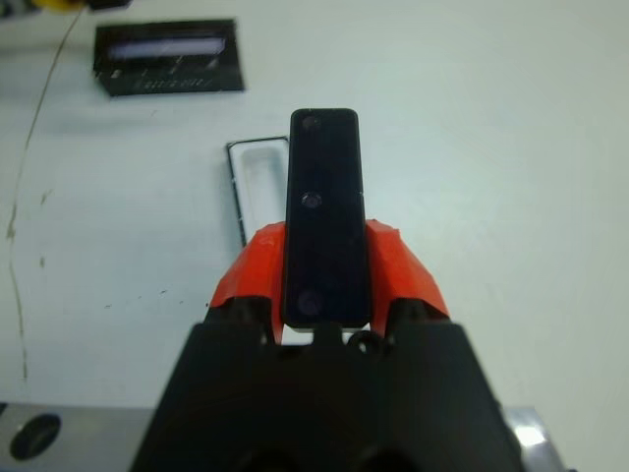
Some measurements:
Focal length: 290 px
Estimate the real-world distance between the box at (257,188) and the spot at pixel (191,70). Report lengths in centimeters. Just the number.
10.4

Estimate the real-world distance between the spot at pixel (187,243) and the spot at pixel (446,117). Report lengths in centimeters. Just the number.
24.8

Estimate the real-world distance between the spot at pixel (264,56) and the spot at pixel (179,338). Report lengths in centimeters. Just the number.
24.1

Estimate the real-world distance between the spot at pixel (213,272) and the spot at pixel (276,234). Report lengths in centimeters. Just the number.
12.2

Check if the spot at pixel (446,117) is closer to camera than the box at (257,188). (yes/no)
No.

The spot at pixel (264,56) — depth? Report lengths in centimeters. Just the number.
25.5

